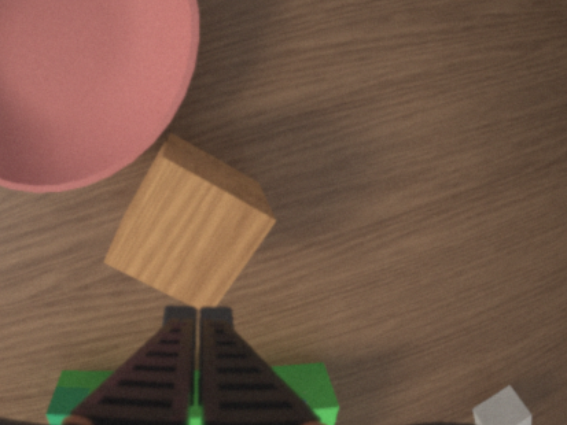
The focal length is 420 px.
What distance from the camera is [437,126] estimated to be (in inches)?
8.00

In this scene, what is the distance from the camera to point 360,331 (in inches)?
9.44

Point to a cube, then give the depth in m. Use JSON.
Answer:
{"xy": [191, 225], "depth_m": 0.148}

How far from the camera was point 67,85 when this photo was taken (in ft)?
0.522

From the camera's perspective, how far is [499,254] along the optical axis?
24.0 centimetres

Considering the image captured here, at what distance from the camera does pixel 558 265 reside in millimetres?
257

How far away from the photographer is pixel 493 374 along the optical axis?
0.284 m

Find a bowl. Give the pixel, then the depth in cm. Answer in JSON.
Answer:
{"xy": [51, 43], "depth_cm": 15.1}

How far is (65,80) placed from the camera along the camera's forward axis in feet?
0.518

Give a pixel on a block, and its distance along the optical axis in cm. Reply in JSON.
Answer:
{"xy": [504, 420], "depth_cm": 27.1}

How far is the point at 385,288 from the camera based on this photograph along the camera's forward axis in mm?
232
